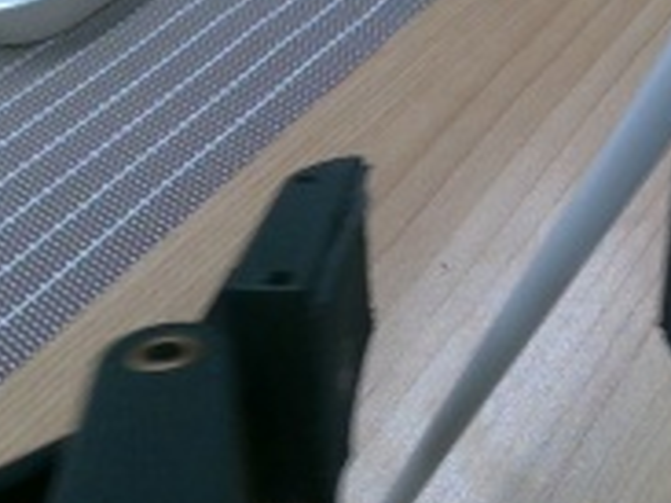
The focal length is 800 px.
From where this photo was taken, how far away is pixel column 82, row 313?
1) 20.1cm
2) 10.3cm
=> 1)
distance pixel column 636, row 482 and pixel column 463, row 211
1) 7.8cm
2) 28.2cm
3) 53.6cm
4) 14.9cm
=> 1)
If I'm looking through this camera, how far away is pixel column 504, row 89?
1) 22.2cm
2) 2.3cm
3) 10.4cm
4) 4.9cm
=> 1)
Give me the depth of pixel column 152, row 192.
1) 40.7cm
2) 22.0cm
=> 2)
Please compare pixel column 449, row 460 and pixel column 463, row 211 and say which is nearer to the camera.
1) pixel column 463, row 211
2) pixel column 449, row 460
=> 2)
